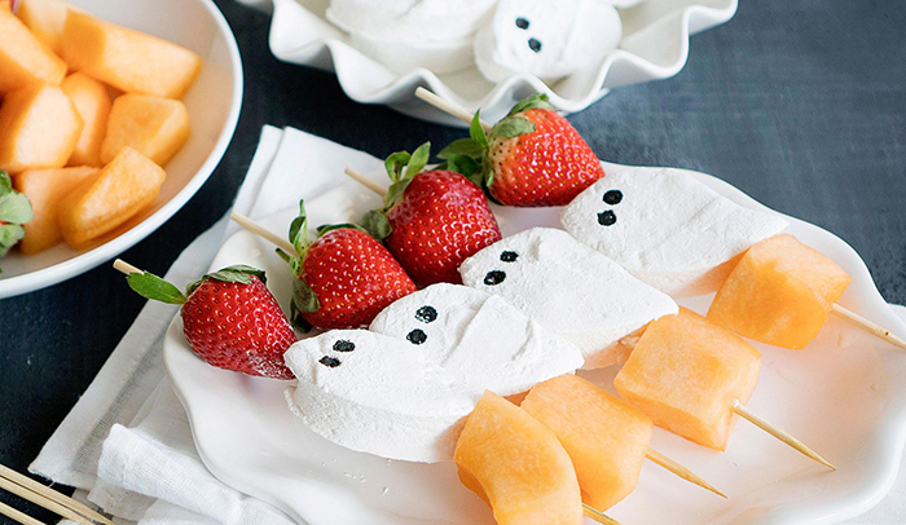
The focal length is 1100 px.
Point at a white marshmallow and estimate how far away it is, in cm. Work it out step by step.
Location: (668, 228)
Edges: (564, 210), (777, 233)
Size in pixels = √((777 − 564)² + (233 − 210)²) = 214 px
Actual size ≈ 5.9 cm
Depth = focal length × actual size ÷ size in pixels = 1100 × 5.9 ÷ 214 = 30.3 cm
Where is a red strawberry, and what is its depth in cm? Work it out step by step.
Location: (228, 320)
Edges: (130, 273), (291, 373)
Size in pixels = √((291 − 130)² + (373 − 273)²) = 190 px
Actual size ≈ 4.9 cm
Depth = focal length × actual size ÷ size in pixels = 1100 × 4.9 ÷ 190 = 28.4 cm
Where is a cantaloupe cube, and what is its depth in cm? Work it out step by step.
Location: (690, 376)
Edges: (629, 356), (748, 397)
Size in pixels = √((748 − 629)² + (397 − 356)²) = 126 px
Actual size ≈ 3.2 cm
Depth = focal length × actual size ÷ size in pixels = 1100 × 3.2 ÷ 126 = 27.9 cm
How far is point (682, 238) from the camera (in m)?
0.300
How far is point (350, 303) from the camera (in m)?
0.297
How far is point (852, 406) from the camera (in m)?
0.294
